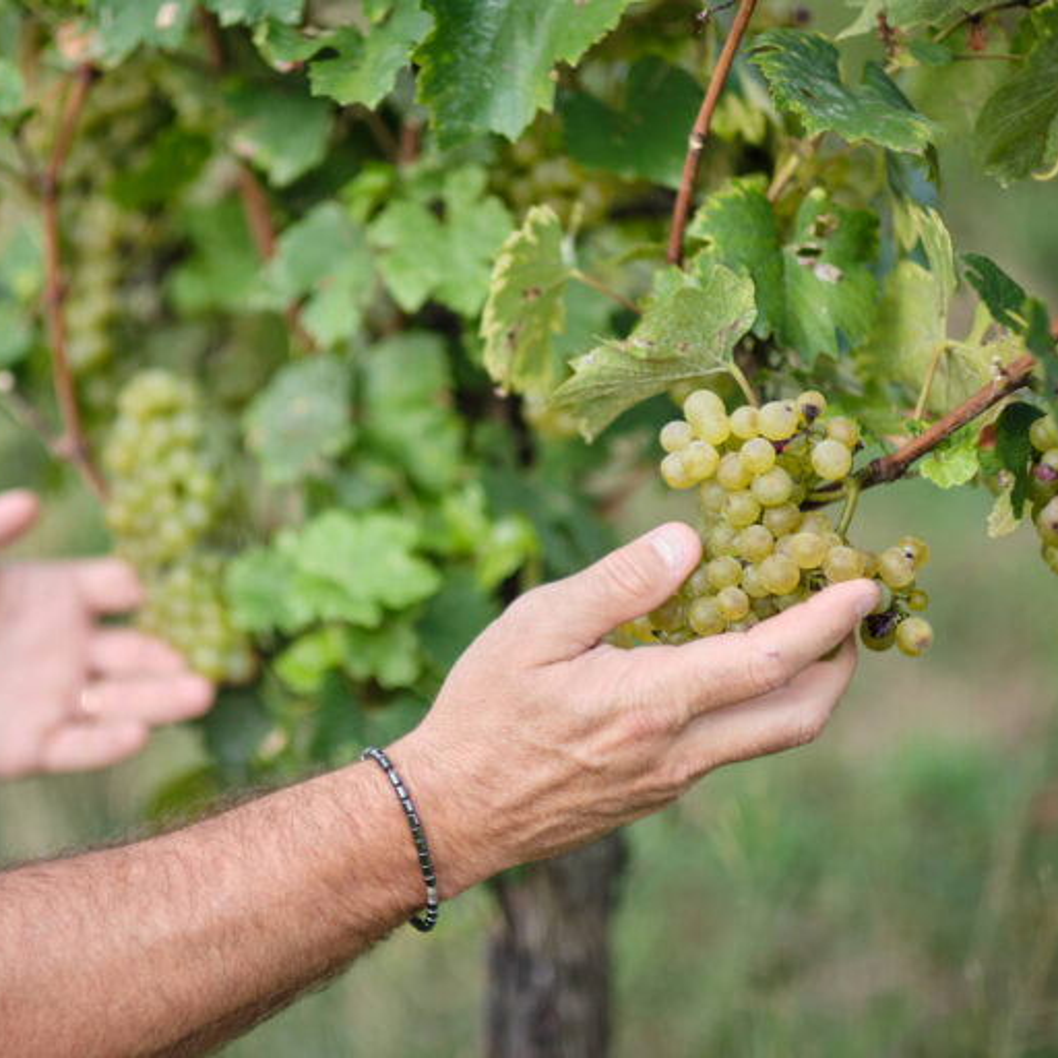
- Check whether the distance from the camera to the beaded bracelet at (418, 839) exceeds 50 centimeters. Return a boolean.
- true
- Depth to the grape cluster at (172, 523), please.
- 82.3 centimeters
- How far does the camera sit from point (656, 137)?
- 67.1 centimeters
- what is distance of point (127, 13) to the camera
- 67.6 centimeters
